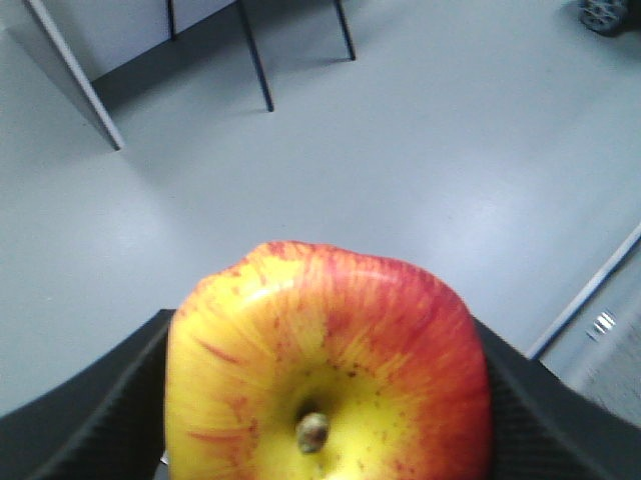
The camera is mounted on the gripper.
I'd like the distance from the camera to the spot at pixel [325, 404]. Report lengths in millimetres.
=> 92
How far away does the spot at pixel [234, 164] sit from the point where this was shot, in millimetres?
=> 1460
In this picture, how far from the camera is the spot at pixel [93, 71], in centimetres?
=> 167.9
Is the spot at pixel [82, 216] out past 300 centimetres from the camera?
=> No
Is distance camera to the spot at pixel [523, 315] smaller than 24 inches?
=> No
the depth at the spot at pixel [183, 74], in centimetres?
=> 165.9
